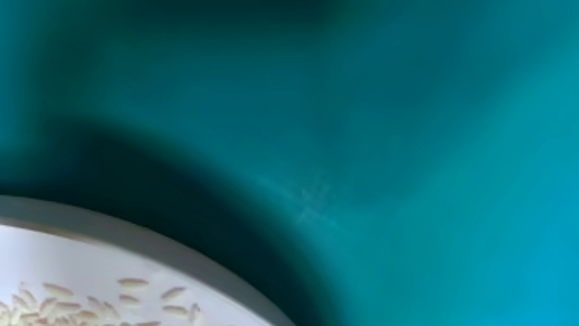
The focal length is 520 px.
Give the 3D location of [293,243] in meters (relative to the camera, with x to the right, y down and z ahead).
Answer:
(0.001, 0.019, 0.122)

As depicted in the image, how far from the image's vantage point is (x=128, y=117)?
107 mm

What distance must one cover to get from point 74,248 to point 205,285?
0.03 meters

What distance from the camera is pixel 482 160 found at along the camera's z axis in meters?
0.11

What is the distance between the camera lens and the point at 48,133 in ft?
0.36

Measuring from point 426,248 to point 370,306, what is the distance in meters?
0.02

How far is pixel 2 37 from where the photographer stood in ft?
0.33

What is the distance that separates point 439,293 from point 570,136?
1.84 inches

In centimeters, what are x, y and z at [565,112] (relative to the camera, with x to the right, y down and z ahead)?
(5.5, -1.0, 10.9)

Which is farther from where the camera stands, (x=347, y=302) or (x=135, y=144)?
(x=347, y=302)

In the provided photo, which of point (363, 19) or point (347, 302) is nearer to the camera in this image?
point (363, 19)

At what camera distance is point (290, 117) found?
0.355 ft

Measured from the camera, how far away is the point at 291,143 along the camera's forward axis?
0.363ft

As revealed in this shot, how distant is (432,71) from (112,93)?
0.209ft

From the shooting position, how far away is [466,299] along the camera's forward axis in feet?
0.43

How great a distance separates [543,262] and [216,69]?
89 millimetres

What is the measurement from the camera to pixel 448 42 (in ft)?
0.34

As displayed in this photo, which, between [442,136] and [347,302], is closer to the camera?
[442,136]

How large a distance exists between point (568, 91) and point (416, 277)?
2.06 inches

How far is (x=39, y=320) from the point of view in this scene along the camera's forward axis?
0.12m

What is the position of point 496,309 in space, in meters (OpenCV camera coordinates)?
(0.052, 0.037, 0.133)
